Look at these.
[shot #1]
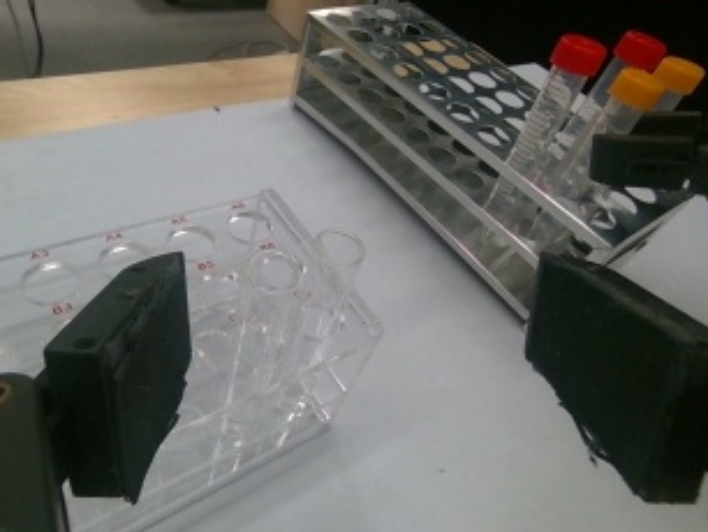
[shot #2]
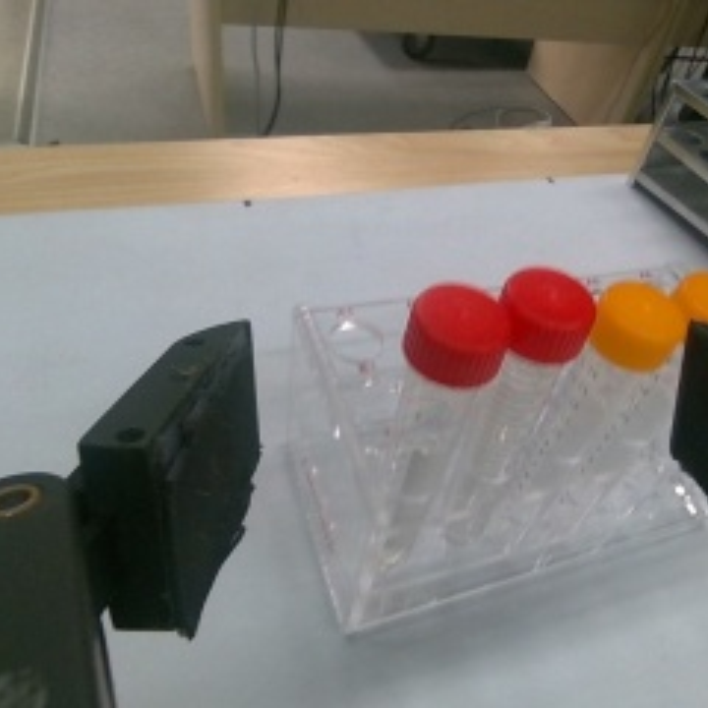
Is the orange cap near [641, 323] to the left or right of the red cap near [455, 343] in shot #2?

right

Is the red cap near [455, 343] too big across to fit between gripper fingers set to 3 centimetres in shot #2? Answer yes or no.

No

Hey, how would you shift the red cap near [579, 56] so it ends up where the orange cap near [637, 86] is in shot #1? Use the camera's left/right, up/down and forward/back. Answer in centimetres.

right 3 / down 1 / forward 1

